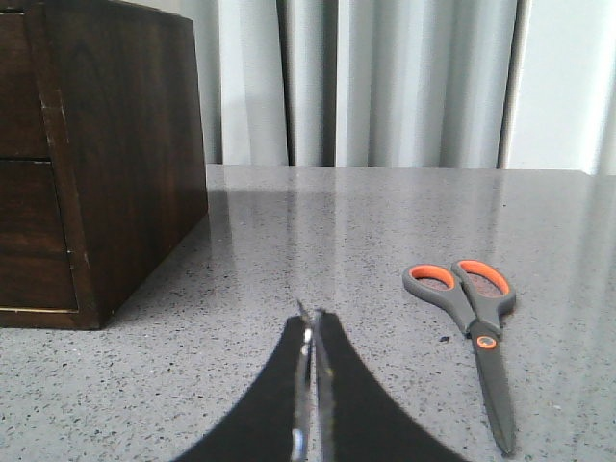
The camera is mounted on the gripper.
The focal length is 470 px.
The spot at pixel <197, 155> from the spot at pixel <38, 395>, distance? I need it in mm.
around 291 mm

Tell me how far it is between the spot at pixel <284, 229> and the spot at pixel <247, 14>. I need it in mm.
around 355 mm

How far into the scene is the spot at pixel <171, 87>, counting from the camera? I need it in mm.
around 417 mm

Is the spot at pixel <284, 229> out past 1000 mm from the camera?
nope

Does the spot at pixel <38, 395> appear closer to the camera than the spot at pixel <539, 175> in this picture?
yep

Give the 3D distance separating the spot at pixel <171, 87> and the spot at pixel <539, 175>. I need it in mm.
around 523 mm

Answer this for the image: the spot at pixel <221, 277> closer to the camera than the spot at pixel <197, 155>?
yep

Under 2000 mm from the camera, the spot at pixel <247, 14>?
yep

